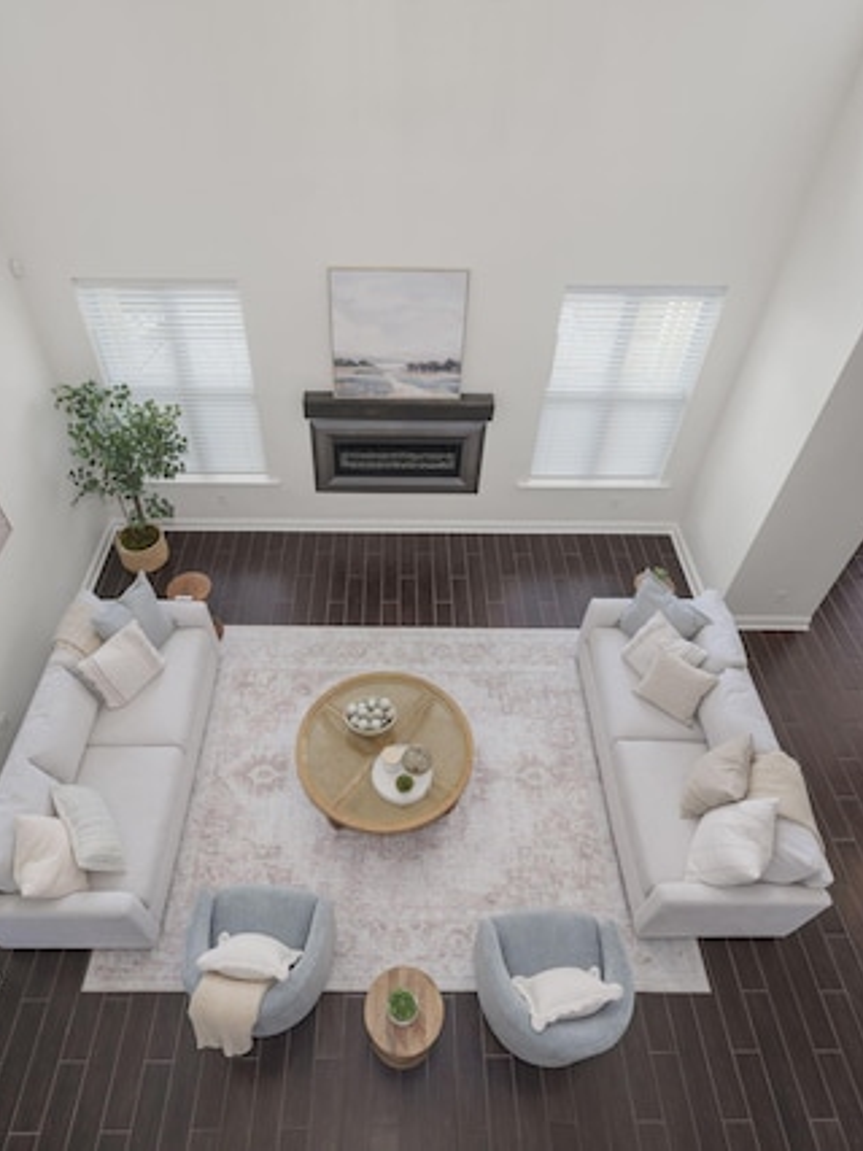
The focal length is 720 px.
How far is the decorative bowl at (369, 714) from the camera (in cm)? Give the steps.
Opposite edges: (342, 716), (396, 716)
True size ~ 33.6 cm
Apparent size = 396 - 342 = 54 px
Depth = focal length * true size / apparent size = 720 * 33.6 / 54 = 448.0 cm
